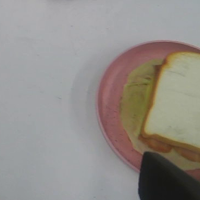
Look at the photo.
**State the lateral offset of the sandwich @ x=190, y=105 with respect to the gripper tips. (in centimetres) Round it. Write numbers in words.**
right seventeen centimetres

**gap between jaw tips and the round pink plate @ x=110, y=105 in centimetres? Round it. Write numbers in words.**
twenty-nine centimetres

**From the fingertips, how far forward (along the gripper axis) is the sandwich @ x=190, y=105 in centimetres? Round it. Write numbers in words.**
twenty-two centimetres

